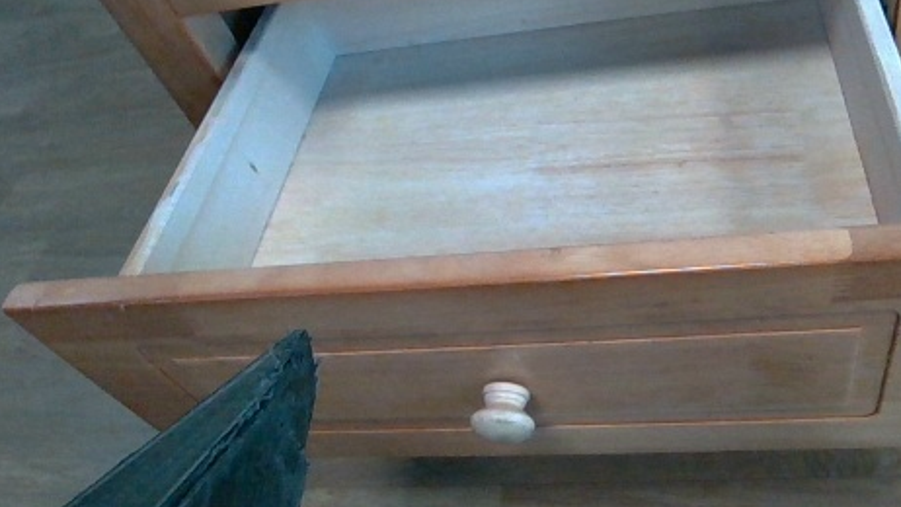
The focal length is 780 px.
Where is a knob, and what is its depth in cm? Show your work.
Position in the image: (500, 422)
Edges: (503, 383), (503, 441)
Span in the image = 441 − 383 = 58 px
True span ≈ 2.2 cm
Distance from the camera = focal length × true span / span in the image = 780 × 2.2 / 58 = 29.6 cm
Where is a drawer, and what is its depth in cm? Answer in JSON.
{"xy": [634, 188], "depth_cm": 41.9}
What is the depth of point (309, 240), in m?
0.437
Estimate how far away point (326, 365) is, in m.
0.307
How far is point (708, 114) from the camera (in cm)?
44.5
